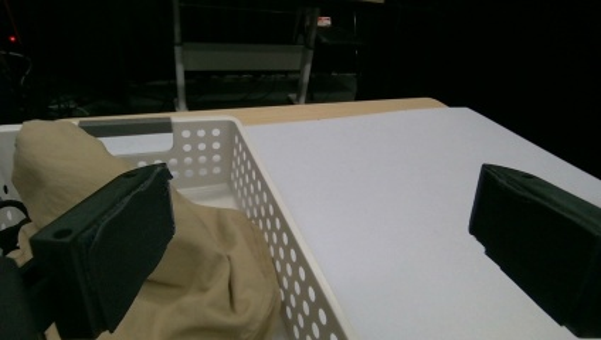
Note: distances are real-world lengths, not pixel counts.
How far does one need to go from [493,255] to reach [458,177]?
41.6 centimetres

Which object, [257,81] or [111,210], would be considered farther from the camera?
[257,81]

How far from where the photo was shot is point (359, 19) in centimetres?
231.3

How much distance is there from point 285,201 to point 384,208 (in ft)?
0.393

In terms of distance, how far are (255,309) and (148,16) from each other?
6.406 ft

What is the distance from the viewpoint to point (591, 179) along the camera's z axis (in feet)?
1.714

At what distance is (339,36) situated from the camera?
7.143 feet

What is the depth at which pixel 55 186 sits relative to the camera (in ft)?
0.535

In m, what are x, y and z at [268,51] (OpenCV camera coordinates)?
(-0.180, -0.696, 1.808)

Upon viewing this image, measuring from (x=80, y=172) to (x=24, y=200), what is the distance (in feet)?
0.160

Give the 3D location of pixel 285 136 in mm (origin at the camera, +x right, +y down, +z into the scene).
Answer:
(-20, -50, 466)

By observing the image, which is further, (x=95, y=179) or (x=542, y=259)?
(x=95, y=179)

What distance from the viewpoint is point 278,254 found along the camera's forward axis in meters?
0.232

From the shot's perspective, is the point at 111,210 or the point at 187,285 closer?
the point at 111,210

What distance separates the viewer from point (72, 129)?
0.191 m

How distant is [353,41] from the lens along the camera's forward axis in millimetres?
2140

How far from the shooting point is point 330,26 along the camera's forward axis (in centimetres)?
236.3

